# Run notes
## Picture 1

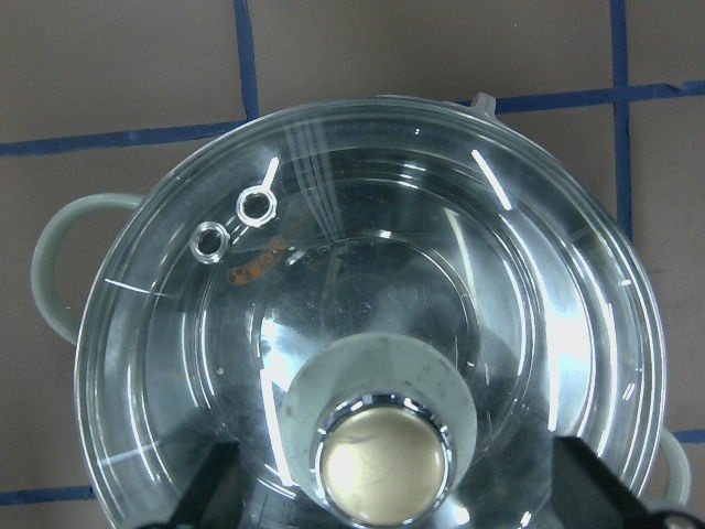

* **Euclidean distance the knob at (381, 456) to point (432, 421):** 0.7 inches.
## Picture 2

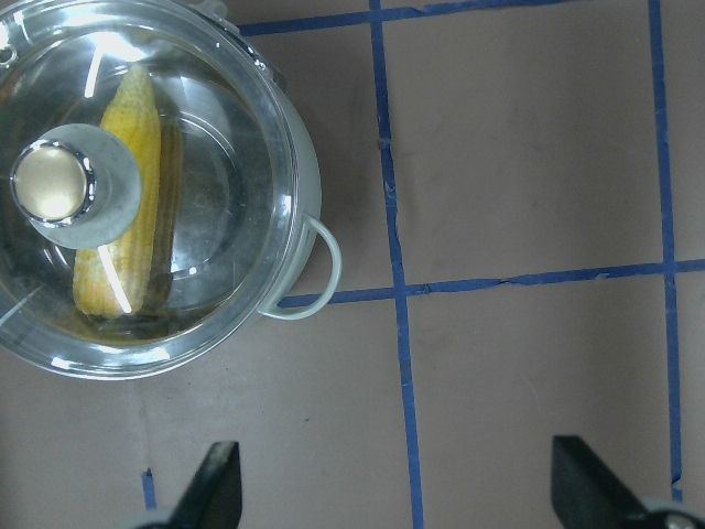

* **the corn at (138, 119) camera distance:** 13.9 inches.
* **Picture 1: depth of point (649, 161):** 13.3 inches.
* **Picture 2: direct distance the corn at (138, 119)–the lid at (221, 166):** 2.5 inches.
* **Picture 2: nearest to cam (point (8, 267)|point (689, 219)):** Point (8, 267).
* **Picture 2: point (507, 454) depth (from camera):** 18.2 inches.
